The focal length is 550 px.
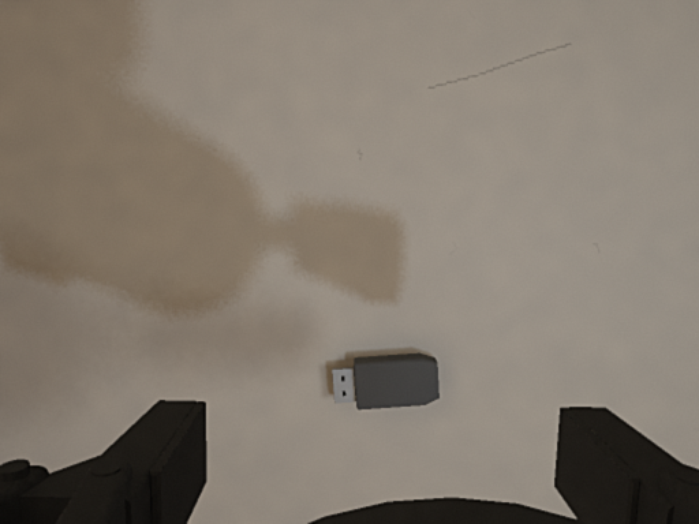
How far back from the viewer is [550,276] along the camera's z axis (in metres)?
0.225

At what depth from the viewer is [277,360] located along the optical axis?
229 mm

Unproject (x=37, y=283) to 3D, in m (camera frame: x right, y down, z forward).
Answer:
(-0.128, 0.009, 0.225)

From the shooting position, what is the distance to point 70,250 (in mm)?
223

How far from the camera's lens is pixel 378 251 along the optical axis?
22.4cm

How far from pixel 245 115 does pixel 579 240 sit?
0.145 meters

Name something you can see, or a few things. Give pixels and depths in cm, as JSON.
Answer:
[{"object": "plug", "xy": [388, 381], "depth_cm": 22.0}]

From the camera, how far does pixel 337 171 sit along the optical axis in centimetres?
22.0

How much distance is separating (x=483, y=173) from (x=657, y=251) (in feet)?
0.258

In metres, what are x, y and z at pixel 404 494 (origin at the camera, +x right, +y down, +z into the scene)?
(0.024, 0.100, 0.236)

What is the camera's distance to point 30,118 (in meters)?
0.217

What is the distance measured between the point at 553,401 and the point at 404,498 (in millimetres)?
76

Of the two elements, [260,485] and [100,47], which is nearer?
[100,47]

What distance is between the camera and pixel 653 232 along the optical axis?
8.80 inches

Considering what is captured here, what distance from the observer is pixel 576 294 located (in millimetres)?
226

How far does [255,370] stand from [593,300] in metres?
0.143

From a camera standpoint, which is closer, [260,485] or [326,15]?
[326,15]
